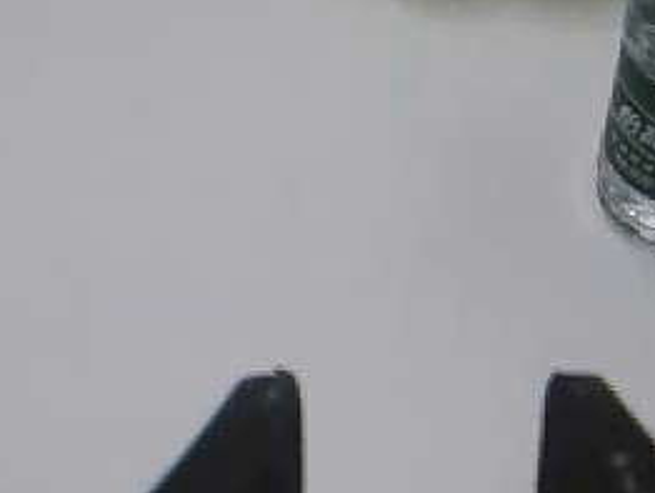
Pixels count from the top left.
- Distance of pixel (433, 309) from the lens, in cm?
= 43.5
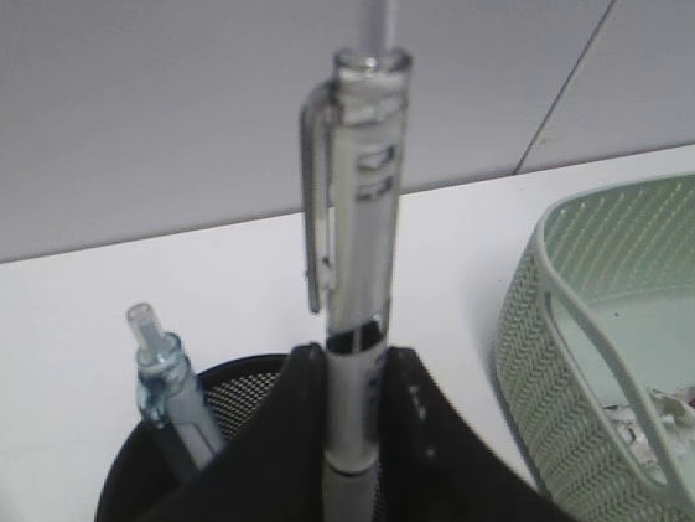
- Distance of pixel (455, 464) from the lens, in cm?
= 8.0
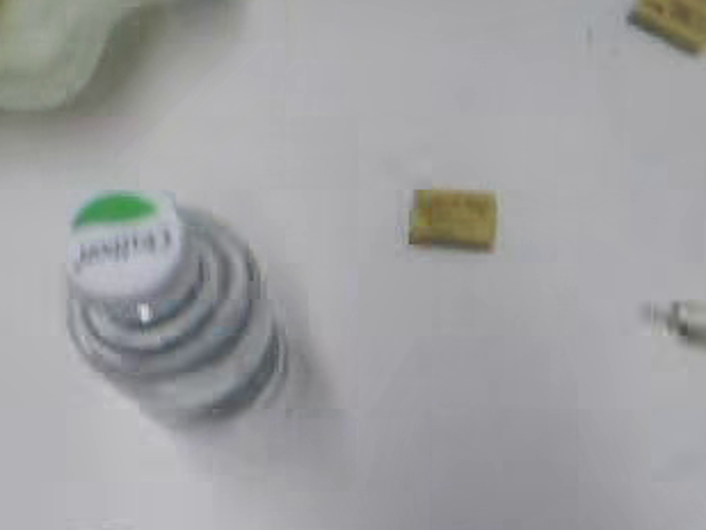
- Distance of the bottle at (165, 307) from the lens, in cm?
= 26.9
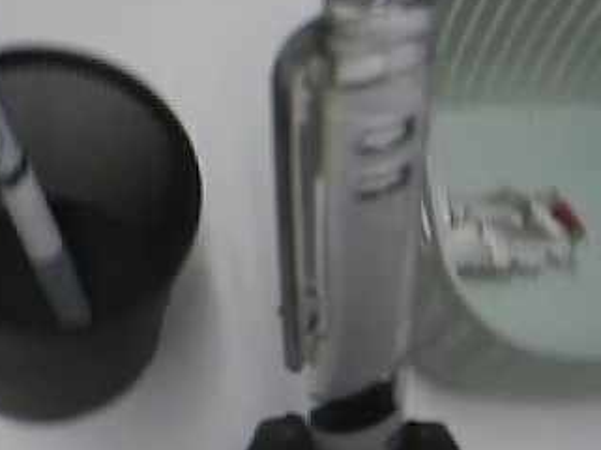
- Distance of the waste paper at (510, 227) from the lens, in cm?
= 37.6
